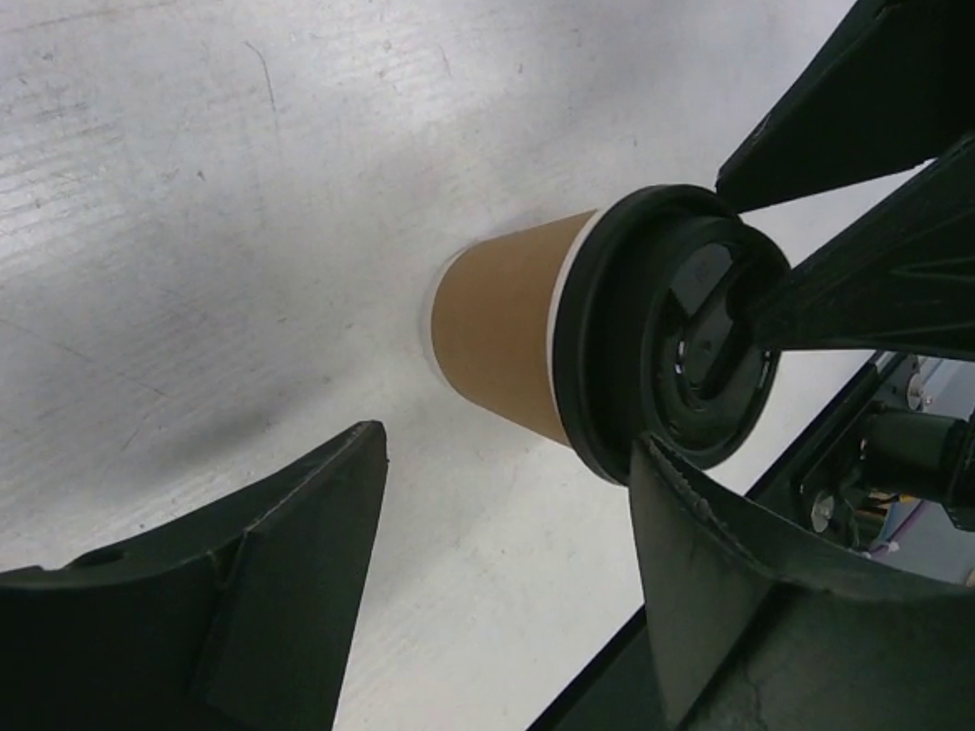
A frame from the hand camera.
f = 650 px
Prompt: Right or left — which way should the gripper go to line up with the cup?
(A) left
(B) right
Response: B

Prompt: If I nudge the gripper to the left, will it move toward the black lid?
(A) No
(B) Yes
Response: A

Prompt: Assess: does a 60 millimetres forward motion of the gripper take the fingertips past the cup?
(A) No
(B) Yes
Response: B

